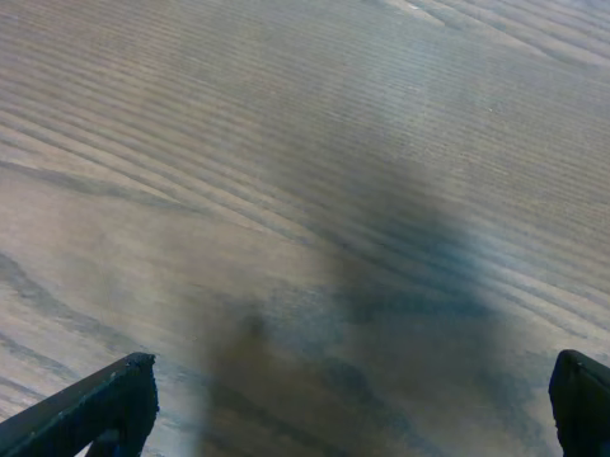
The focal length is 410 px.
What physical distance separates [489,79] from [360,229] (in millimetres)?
135

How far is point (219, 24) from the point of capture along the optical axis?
0.852 ft

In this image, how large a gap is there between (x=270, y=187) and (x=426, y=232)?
8.2cm

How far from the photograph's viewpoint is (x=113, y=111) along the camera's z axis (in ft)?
0.758

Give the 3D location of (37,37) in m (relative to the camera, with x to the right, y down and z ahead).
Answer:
(-0.154, -0.111, 0.253)

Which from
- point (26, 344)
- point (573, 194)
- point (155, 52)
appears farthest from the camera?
point (155, 52)

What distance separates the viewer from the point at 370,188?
0.212 metres

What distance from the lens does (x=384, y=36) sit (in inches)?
10.20

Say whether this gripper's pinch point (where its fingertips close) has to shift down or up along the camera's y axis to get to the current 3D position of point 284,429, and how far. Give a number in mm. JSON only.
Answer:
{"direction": "down", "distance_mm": 47}

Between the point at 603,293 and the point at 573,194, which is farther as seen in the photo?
the point at 573,194

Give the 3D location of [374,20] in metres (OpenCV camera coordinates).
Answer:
(0.045, -0.135, 0.264)

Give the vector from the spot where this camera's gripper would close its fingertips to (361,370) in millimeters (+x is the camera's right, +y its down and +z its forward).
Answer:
(16, 27, 81)

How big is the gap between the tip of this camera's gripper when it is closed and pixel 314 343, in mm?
87

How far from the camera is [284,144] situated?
0.733 feet

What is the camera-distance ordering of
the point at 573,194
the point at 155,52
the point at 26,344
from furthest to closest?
the point at 155,52 → the point at 573,194 → the point at 26,344

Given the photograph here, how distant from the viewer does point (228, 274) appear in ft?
0.633

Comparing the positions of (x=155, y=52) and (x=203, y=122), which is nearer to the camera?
(x=203, y=122)

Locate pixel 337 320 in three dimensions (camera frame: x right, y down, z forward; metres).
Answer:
(0.015, 0.041, 0.184)

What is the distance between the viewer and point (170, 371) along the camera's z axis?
0.577 feet

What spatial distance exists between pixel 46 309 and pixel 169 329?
5.3 centimetres

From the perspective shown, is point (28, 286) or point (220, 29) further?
point (220, 29)

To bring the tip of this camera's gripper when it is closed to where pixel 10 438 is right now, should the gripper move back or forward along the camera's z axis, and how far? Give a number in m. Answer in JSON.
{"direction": "back", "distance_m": 0.029}

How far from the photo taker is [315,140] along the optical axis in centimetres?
22.5

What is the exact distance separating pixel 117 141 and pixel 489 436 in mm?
226

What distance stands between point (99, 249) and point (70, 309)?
28 mm

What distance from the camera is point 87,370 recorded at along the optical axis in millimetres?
176

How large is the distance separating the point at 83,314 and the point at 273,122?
130mm
